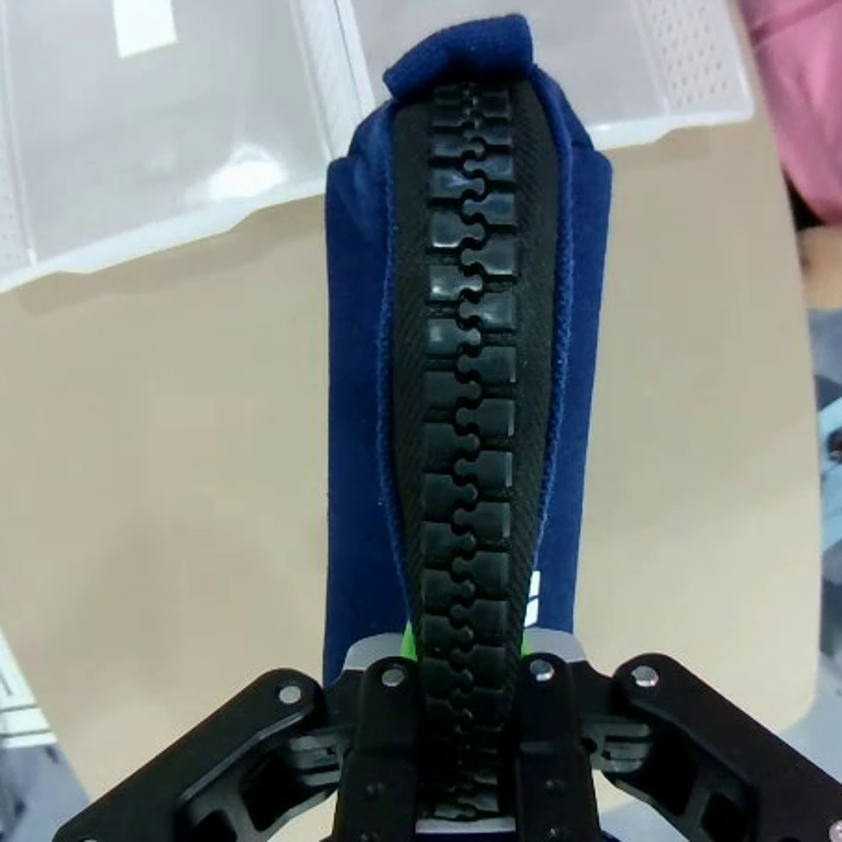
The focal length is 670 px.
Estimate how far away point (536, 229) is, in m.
0.09
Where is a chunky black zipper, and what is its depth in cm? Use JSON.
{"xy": [475, 151], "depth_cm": 8.7}
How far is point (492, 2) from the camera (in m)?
0.36
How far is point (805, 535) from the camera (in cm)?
47.0
